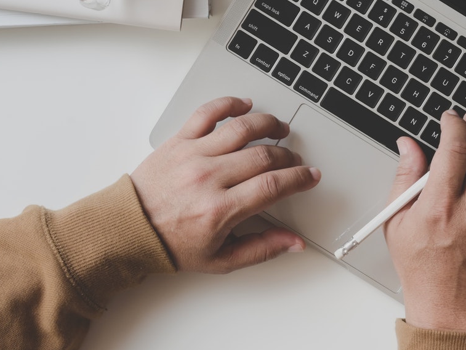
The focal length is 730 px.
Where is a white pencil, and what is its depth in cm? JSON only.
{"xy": [425, 177], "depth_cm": 48.7}
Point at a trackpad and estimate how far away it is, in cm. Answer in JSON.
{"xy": [340, 193], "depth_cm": 50.3}
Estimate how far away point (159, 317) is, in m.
0.513
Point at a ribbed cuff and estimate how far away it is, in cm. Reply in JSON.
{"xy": [106, 243], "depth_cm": 47.6}
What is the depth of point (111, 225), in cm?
48.0
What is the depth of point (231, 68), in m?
0.506
